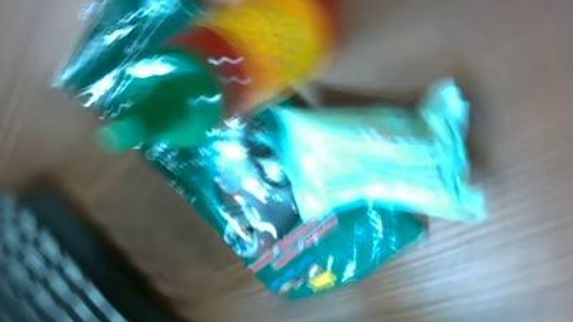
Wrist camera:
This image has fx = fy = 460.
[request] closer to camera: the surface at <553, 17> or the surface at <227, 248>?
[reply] surface at <553, 17>
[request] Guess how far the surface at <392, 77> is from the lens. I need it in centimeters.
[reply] 30
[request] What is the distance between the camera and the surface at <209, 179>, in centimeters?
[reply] 37
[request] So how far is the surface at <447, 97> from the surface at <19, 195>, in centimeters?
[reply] 44
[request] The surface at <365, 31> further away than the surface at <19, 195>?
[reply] No.
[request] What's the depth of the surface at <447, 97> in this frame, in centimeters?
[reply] 28
